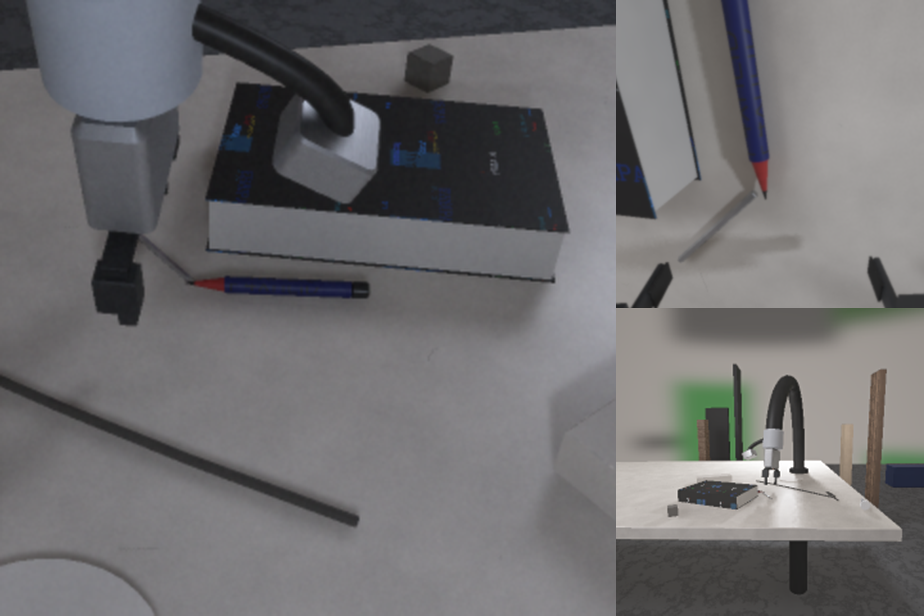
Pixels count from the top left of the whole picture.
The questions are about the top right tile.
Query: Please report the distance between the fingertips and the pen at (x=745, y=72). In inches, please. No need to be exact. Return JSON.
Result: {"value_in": 3}
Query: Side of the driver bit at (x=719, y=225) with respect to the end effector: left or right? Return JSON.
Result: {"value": "left"}
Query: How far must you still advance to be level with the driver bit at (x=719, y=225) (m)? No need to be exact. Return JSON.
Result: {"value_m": 0.03}
